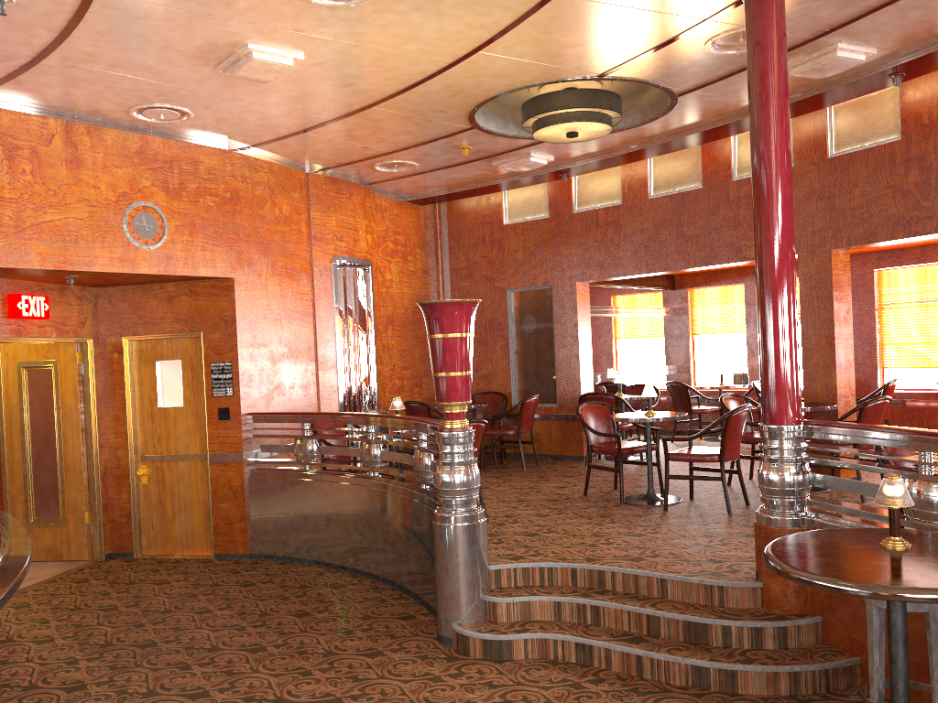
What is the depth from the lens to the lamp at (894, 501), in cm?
287.8
